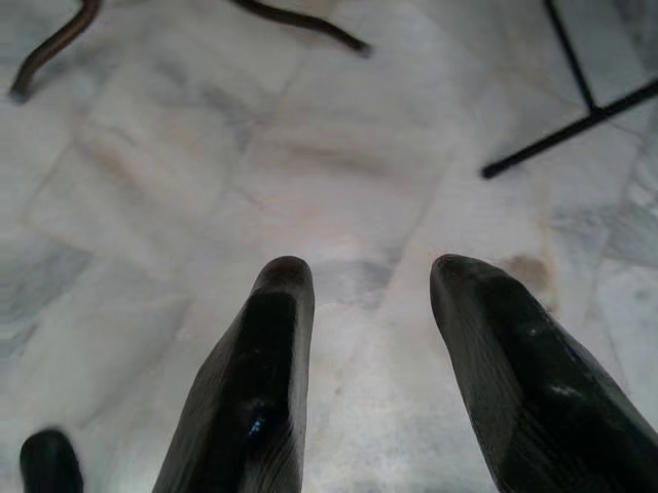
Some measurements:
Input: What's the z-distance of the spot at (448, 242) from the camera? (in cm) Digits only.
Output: 77.9
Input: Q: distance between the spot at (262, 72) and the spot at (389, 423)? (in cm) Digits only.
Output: 70.6
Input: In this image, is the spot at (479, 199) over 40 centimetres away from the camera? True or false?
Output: true
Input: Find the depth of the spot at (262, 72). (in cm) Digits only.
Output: 84.4
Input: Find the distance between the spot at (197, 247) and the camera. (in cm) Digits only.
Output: 74.6
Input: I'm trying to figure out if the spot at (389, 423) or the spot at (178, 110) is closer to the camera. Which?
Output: spot at (389, 423)
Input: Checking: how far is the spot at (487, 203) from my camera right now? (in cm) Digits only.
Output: 80.6
